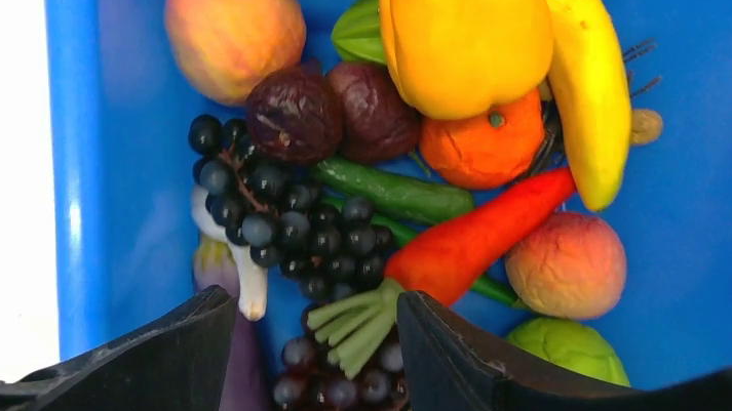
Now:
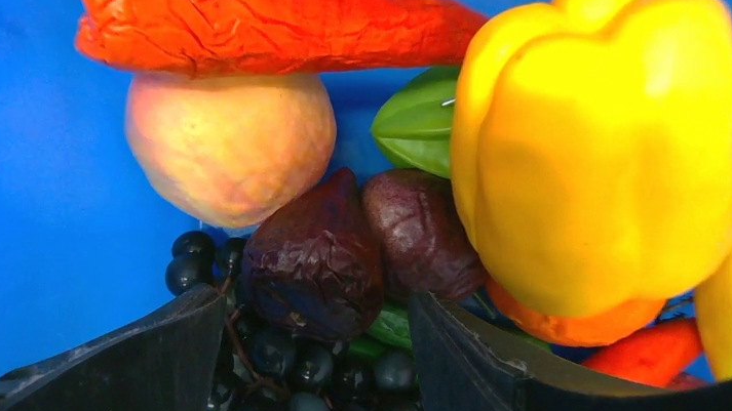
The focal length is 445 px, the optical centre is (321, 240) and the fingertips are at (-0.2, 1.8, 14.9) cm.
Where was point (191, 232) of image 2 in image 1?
[203, 116]
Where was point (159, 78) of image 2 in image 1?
out of view
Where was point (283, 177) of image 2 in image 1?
[271, 51]
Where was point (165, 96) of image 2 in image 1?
out of view
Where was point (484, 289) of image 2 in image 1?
[418, 148]
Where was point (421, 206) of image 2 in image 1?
[366, 75]
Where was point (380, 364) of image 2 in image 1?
[346, 205]
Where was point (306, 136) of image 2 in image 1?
[285, 23]
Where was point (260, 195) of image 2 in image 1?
[256, 63]
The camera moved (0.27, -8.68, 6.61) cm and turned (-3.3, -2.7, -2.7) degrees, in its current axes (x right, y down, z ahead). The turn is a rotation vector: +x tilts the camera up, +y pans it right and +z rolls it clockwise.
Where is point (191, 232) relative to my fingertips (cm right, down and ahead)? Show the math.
Same point in image 1: (203, 116)
Lens distortion: small
Without the rotation = (203, 116) rotated by (3.3, 2.7, 2.7) degrees = (230, 84)
Disparity in y = 84 - 232 = -148 px
Pixels from centre = 84 - 240 = -156 px
Depth = (focal length * move down - pixels from centre * move ahead) / disparity = (445 * (-8.68) - (-156) * 6.61) / (-148) = (-3862.6 - (-1031.16)) / (-148) = -2831.44 / (-148) = 19.1 cm
Right of the camera = (x - centre x) * depth / focal length = (191 - 321) * 19.1 / 445 = -5.6 cm
Down from the camera = (y - centre y) * depth / focal length = (232 - 240) * 19.1 / 445 = -0.3 cm
From the fingertips = (right, down, depth) - fingertips = (-5.6, -0.3, 19.1) - (-0.2, 1.8, 14.9) = (-5.4, -2.1, 4.2) cm
Is that point where the fingertips would close? no
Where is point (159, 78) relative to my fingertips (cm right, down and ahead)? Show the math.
Same point in image 1: out of view, so can't triangulate
Depth: about 13.0 cm
Right of the camera = (x - centre x) * depth / focal length = (159 - 321) * 13.0 / 445 = -4.7 cm
Down from the camera = (y - centre y) * depth / focal length = (78 - 240) * 13.0 / 445 = -4.7 cm
From the fingertips = (right, down, depth) - fingertips = (-4.7, -4.7, 13.0) - (-0.2, 1.8, 14.9) = (-4.5, -6.5, -1.9) cm
Is that point where the fingertips would close? no
